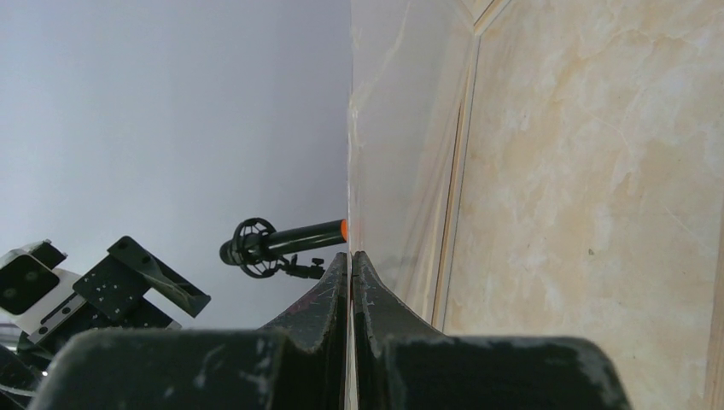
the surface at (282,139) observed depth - 68.8 centimetres
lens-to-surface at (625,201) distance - 18.2 centimetres
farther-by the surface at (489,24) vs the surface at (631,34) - 20.4 centimetres
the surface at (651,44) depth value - 18.0 centimetres
